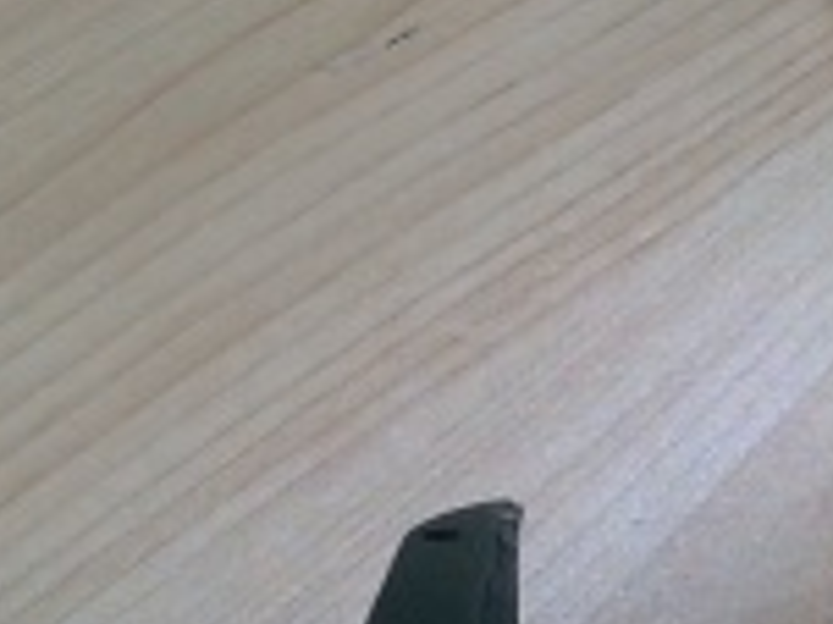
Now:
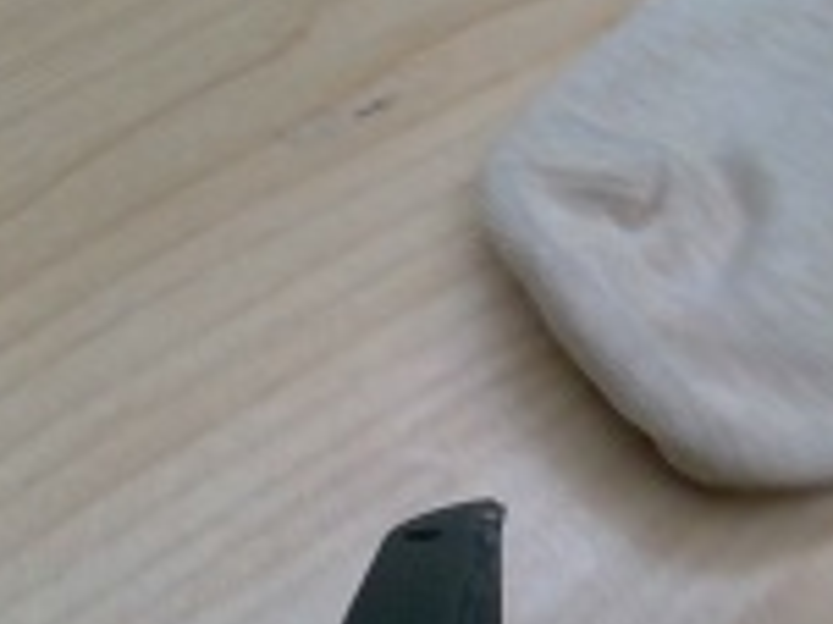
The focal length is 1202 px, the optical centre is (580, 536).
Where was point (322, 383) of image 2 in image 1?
[370, 276]
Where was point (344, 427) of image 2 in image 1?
[391, 312]
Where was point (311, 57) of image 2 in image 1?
out of view
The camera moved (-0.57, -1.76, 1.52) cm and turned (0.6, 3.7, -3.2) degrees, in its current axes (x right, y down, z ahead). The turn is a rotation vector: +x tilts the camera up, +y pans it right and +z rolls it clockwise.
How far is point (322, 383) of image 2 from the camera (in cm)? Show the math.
Same point in image 1: (370, 276)
Lens distortion: small
Corrected for the turn = (370, 276) rotated by (-0.6, -3.7, 3.2) degrees = (304, 272)
Parallax in y = 272 - 383 = -111 px
Pixels from centre = 272 - 536 = -264 px
Depth = (focal length * move down - pixels from centre * move ahead) / parallax = (1202 * (-1.76) - (-264) * 1.52) / (-111) = (-2115.52 - (-401.28)) / (-111) = -1714.24 / (-111) = 15.4 cm
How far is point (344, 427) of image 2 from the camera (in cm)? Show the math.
Same point in image 1: (391, 312)
Lens distortion: small
Corrected for the turn = (391, 312) rotated by (-0.6, -3.7, 3.2) degrees = (324, 310)
Parallax in y = 310 - 427 = -117 px
Pixels from centre = 310 - 536 = -226 px
Depth = (focal length * move down - pixels from centre * move ahead) / parallax = (1202 * (-1.76) - (-226) * 1.52) / (-117) = (-2115.52 - (-343.52)) / (-117) = -1772 / (-117) = 15.1 cm
